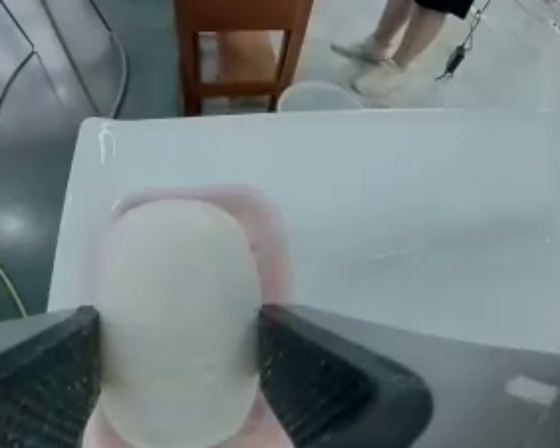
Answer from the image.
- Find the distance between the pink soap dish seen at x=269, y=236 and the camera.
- The pink soap dish seen at x=269, y=236 sits about 160 mm away.
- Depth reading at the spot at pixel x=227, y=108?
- The camera is 1105 mm from the spot at pixel x=227, y=108.
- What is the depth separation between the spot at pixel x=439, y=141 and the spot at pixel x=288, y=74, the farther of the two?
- 760 mm behind.
